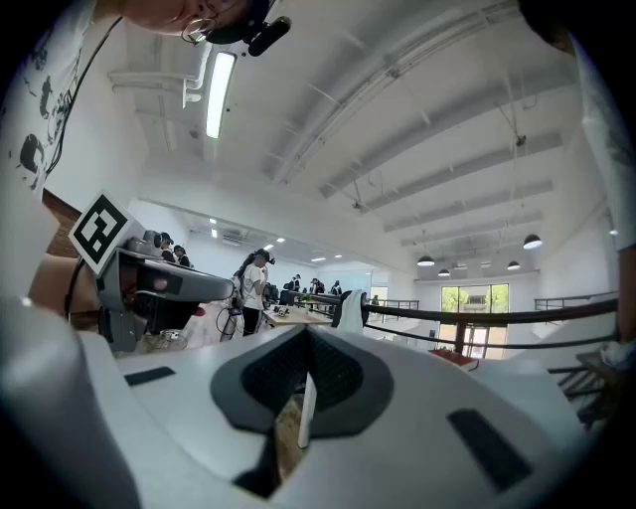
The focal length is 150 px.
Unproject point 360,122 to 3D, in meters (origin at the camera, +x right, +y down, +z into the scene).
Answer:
(0.796, -2.161, 1.954)

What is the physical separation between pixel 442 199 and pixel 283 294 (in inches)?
202.45

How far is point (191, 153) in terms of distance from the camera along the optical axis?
2.33 metres

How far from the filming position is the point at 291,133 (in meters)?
2.19

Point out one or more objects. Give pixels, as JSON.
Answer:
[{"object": "red book", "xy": [458, 358]}]

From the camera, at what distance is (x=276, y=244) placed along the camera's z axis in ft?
20.93

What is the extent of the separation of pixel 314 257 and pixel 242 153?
14.816ft

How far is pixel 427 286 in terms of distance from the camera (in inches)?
232.80

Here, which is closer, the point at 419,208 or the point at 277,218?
the point at 277,218

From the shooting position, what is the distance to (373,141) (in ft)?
7.45

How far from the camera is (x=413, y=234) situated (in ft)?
17.05

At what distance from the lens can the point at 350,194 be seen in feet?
12.46

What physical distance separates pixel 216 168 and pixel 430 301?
8.96m

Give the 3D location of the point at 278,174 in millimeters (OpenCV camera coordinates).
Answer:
(-720, -1715, 2996)

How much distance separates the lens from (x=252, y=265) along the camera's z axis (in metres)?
1.75

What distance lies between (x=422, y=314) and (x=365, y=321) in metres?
0.51

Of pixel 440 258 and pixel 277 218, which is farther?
pixel 440 258

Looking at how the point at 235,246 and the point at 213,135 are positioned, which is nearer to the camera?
the point at 213,135
